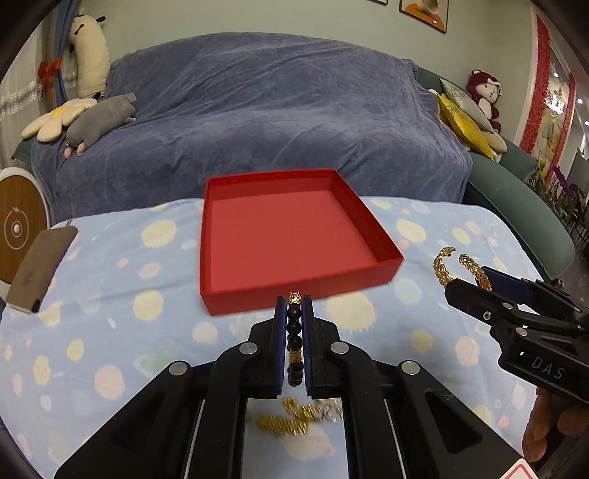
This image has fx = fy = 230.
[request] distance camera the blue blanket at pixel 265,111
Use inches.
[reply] Roughly 34.9 inches from the viewpoint.
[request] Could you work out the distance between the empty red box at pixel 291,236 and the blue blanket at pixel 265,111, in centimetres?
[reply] 81.4 centimetres
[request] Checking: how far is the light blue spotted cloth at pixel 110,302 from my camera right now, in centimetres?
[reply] Roughly 22.3 centimetres from the viewpoint.
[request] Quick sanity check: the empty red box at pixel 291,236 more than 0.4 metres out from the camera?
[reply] No
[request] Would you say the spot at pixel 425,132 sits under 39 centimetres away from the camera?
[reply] No
